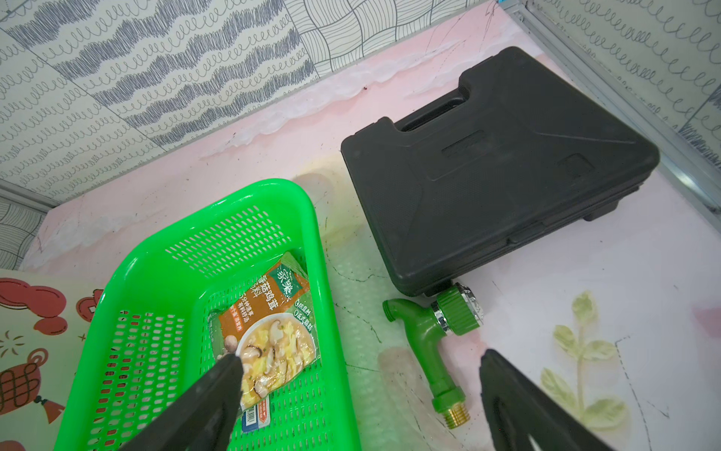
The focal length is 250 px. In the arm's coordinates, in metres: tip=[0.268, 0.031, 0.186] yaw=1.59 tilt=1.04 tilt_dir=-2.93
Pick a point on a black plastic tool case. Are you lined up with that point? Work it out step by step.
Black plastic tool case: at (500, 164)
Going straight down, the gripper lands at: (416, 376)
Offset right in the image ≈ 0.101 m
Offset up in the image ≈ 0.153 m
Image right, in the arm's axes = (cos(yaw), sin(yaw)) = (cos(1.59), sin(1.59)) = (-0.019, 1.000)
Image up, in the arm's axes = (-sin(yaw), cos(yaw)) = (-1.000, -0.019)
Move = offset right × image right + offset up × image up = 0.101 × (-0.019, 1.000) + 0.153 × (-1.000, -0.019) = (-0.155, 0.098) m
Goal = tip + move = (0.268, 0.031) + (-0.155, 0.098) = (0.113, 0.129) m
Length of the move = √((-0.155)² + 0.098²) = 0.183 m
Lined up (within 0.02 m)? 0.183 ≥ 0.02, so no
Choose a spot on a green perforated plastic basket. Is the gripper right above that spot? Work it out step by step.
Green perforated plastic basket: at (249, 190)
Going straight down, the gripper lands at: (416, 376)
Offset right in the image ≈ -0.150 m
Offset up in the image ≈ 0.163 m
Image right, in the arm's axes = (cos(yaw), sin(yaw)) = (cos(1.59), sin(1.59)) = (-0.019, 1.000)
Image up, in the arm's axes = (-sin(yaw), cos(yaw)) = (-1.000, -0.019)
Move = offset right × image right + offset up × image up = -0.150 × (-0.019, 1.000) + 0.163 × (-1.000, -0.019) = (-0.160, -0.153) m
Goal = tip + move = (0.268, 0.031) + (-0.160, -0.153) = (0.108, -0.122) m
Length of the move = √((-0.160)² + (-0.153)²) = 0.221 m
Lined up (within 0.02 m)? 0.221 ≥ 0.02, so no
